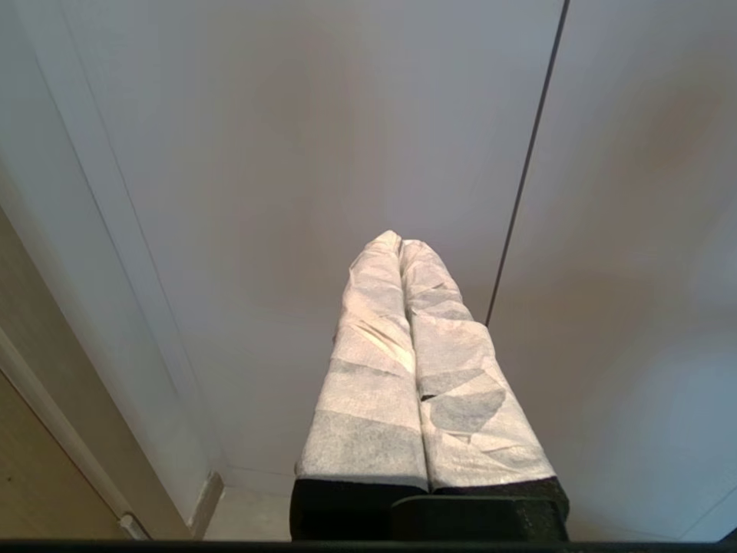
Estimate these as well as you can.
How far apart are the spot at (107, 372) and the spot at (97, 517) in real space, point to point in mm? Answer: 214
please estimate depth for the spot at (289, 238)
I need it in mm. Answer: 615
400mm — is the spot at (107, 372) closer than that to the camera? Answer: no
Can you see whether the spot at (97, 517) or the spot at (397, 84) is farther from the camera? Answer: spot at (97, 517)
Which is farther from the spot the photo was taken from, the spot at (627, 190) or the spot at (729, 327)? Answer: spot at (729, 327)
